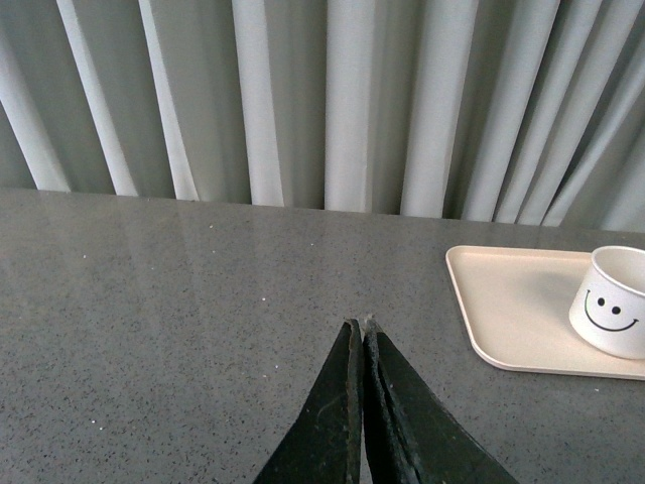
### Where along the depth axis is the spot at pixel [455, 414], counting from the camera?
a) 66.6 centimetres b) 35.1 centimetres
b

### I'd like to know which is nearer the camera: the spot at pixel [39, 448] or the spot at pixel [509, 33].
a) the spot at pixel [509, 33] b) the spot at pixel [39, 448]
b

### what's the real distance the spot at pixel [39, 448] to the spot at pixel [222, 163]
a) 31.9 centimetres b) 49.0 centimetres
b

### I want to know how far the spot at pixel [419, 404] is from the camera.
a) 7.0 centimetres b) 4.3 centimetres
a

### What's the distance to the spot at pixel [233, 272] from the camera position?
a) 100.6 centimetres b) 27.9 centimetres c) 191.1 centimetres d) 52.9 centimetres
d

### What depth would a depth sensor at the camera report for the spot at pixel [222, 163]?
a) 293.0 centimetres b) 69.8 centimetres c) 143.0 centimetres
b

